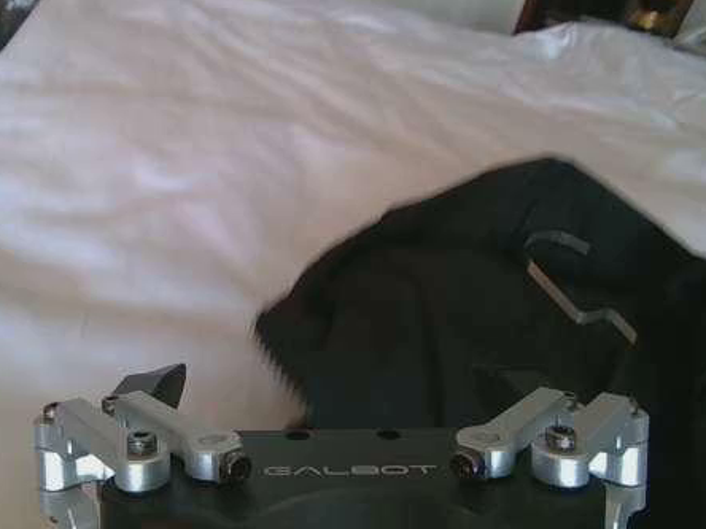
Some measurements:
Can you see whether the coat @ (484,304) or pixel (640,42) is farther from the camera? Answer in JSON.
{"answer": "pixel (640,42)"}
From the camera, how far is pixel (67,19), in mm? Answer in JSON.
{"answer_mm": 743}
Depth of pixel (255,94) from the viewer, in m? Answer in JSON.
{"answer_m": 0.66}
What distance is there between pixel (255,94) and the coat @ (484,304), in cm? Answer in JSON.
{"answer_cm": 41}
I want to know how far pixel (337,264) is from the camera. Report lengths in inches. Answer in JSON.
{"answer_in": 13}
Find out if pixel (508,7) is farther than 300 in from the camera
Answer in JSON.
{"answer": false}
